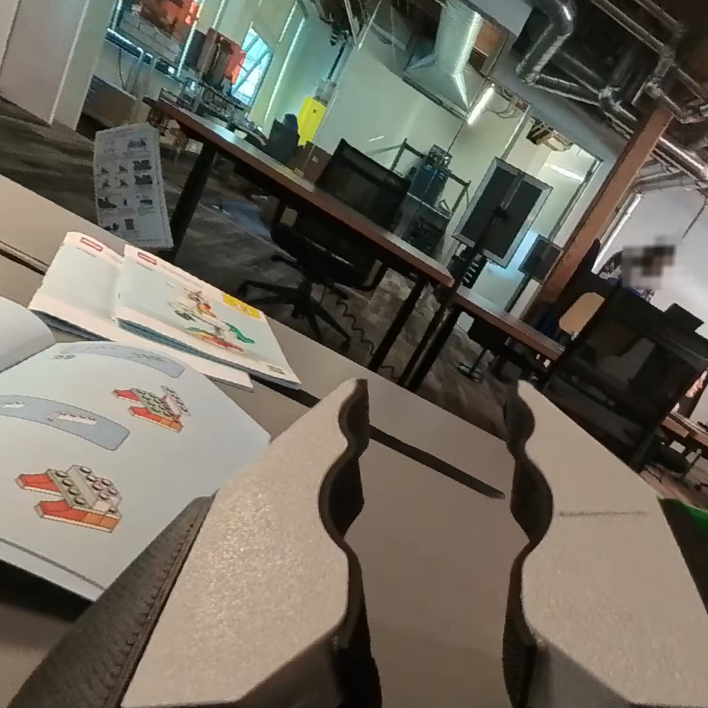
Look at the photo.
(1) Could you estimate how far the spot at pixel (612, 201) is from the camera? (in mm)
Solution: 4726 mm from the camera.
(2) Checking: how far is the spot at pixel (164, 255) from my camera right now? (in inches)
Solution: Estimated at 99.0 in.
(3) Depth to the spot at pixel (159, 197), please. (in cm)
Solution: 231.5 cm.
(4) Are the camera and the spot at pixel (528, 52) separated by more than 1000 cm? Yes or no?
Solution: no
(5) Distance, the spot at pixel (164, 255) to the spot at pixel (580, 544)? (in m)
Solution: ~2.587 m
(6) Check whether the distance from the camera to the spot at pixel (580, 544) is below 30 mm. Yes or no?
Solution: no
